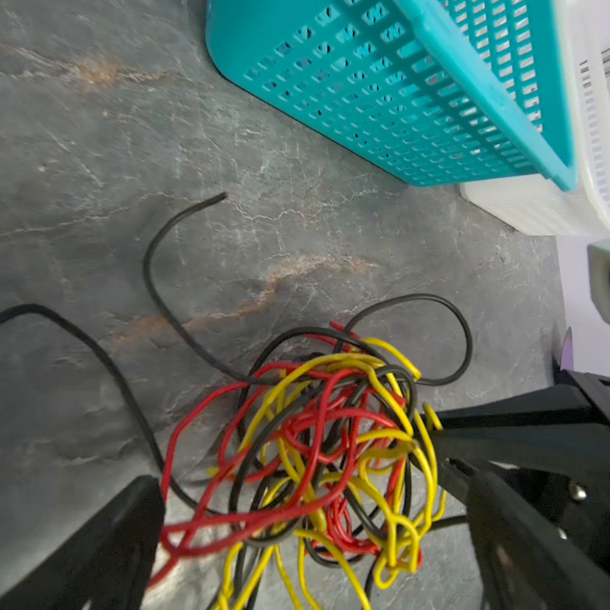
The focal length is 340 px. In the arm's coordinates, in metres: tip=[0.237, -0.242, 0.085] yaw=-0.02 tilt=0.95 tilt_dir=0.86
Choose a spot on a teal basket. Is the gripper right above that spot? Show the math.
Teal basket: pixel (429, 83)
Where the gripper would land: (191, 457)
Gap right in the image ≈ 0.059 m
Gap up in the image ≈ 0.150 m
Image right, in the arm's axes = (cos(yaw), sin(yaw)) = (cos(-0.02), sin(-0.02)) = (1.000, -0.020)
Image up, in the arm's axes = (-sin(yaw), cos(yaw)) = (0.020, 1.000)
Move = gap right * image right + gap up * image up = 0.059 * (1.000, -0.020) + 0.150 * (0.020, 1.000) = (0.062, 0.149) m
Goal = tip + move = (0.237, -0.242) + (0.062, 0.149) = (0.299, -0.093) m
Distance to move = sqrt(0.062^2 + 0.149^2) = 0.161 m
Lined up (within 0.02 m)? 0.161 >= 0.02, so no
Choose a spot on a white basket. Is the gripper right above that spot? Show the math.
White basket: pixel (527, 202)
Where the gripper would land: (191, 457)
Gap right in the image ≈ 0.279 m
Gap up in the image ≈ 0.180 m
Image right, in the arm's axes = (cos(yaw), sin(yaw)) = (cos(-0.02), sin(-0.02)) = (1.000, -0.020)
Image up, in the arm's axes = (-sin(yaw), cos(yaw)) = (0.020, 1.000)
Move = gap right * image right + gap up * image up = 0.279 * (1.000, -0.020) + 0.180 * (0.020, 1.000) = (0.283, 0.174) m
Goal = tip + move = (0.237, -0.242) + (0.283, 0.174) = (0.520, -0.068) m
Distance to move = sqrt(0.283^2 + 0.174^2) = 0.332 m
Lined up (within 0.02 m)? 0.332 >= 0.02, so no
